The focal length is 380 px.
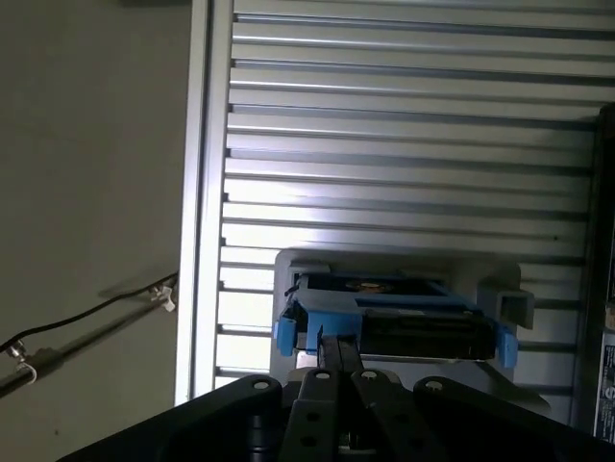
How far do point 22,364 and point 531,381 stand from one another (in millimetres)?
539

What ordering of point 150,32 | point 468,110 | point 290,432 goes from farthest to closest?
point 150,32, point 468,110, point 290,432

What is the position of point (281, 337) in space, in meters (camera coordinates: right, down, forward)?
(-0.013, 0.049, 0.177)

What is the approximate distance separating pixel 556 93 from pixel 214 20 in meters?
0.311

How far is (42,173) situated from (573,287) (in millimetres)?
1366

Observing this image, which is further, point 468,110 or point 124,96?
point 124,96

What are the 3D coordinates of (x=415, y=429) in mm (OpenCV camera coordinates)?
(22, 41, 79)

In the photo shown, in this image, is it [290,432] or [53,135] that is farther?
[53,135]

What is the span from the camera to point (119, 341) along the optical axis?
45.76 inches

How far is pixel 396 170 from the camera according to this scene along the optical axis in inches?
13.15

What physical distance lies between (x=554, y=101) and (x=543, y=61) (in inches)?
1.45

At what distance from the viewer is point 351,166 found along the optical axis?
33.5 centimetres

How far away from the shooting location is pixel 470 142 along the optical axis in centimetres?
33.1

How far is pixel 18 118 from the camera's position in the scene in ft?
3.802

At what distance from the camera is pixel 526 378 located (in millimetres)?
336

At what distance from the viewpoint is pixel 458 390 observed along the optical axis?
99 millimetres

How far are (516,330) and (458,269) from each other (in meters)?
0.075

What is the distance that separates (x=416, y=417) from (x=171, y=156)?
117.3cm

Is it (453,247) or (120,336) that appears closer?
(453,247)

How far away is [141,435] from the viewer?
0.251ft

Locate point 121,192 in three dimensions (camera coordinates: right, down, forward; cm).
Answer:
(-57.5, -12.6, 114.6)

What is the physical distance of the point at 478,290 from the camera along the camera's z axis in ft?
1.068

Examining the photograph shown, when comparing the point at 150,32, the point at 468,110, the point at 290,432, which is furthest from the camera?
the point at 150,32
